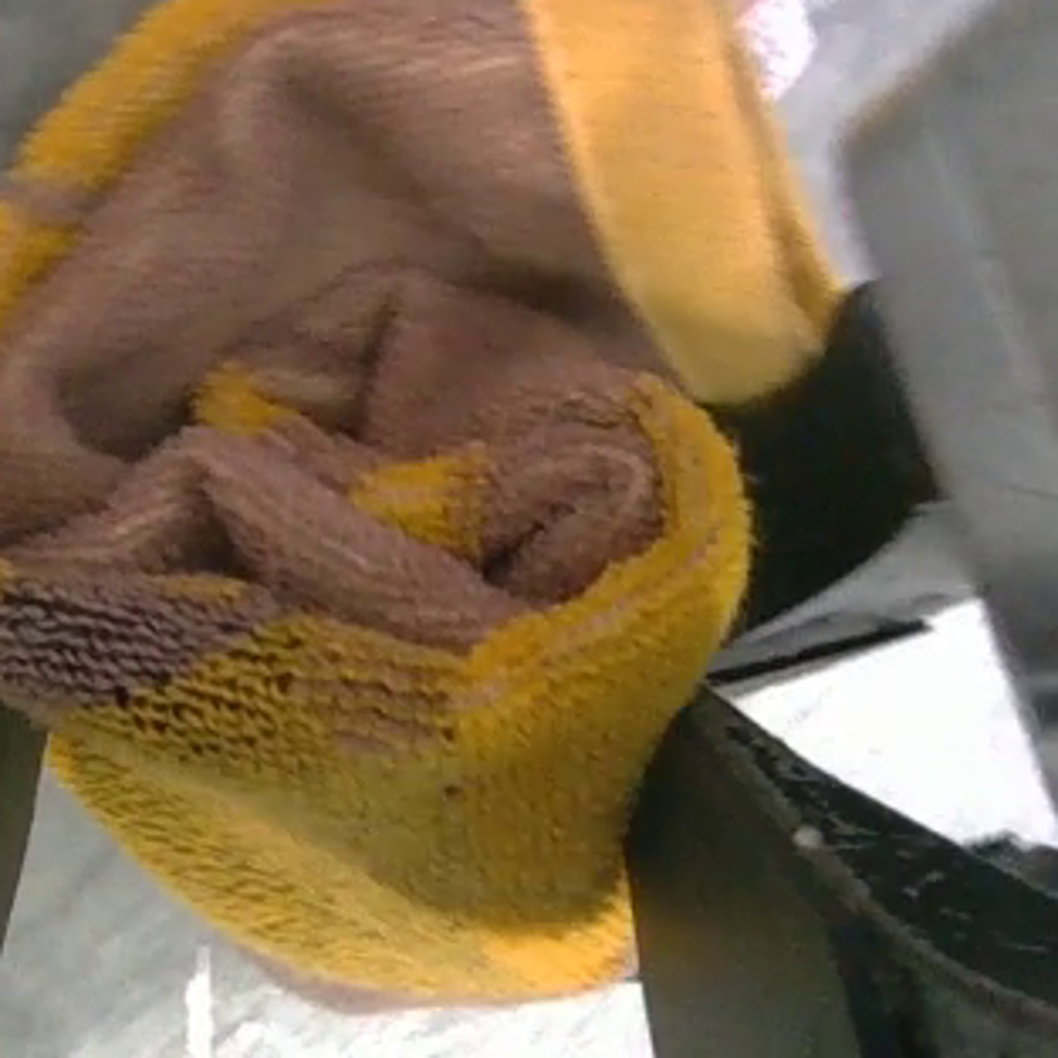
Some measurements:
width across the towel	90 mm
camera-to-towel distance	118 mm
